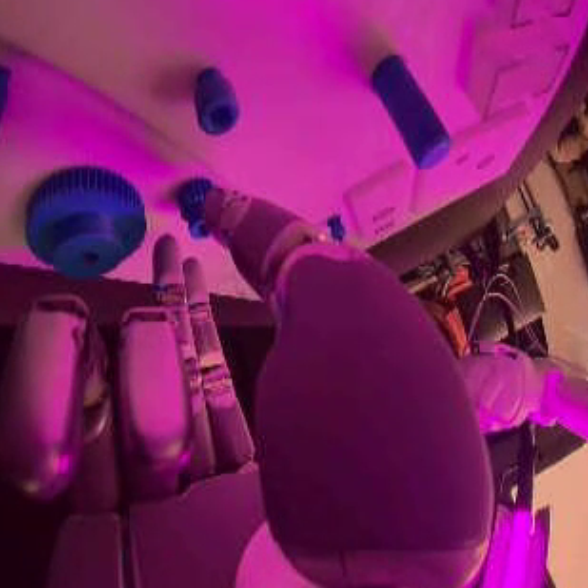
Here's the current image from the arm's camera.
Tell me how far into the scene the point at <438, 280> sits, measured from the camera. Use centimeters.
143.6 cm
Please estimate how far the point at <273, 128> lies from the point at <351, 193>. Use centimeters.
10.1 cm
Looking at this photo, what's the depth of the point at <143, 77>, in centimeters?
6.3 cm
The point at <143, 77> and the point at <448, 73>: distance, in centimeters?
14.4 cm
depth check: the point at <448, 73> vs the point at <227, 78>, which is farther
The point at <448, 73>
